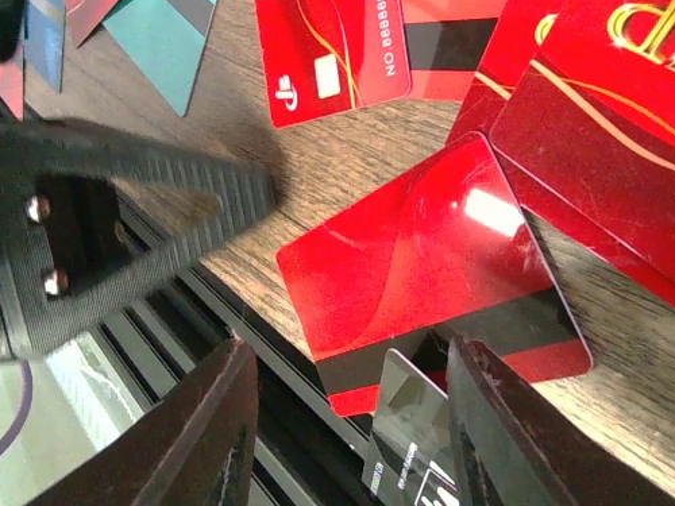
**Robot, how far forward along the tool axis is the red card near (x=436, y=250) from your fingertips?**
3.5 cm

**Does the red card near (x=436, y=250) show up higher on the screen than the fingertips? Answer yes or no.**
Yes

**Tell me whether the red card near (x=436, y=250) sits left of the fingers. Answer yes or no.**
No

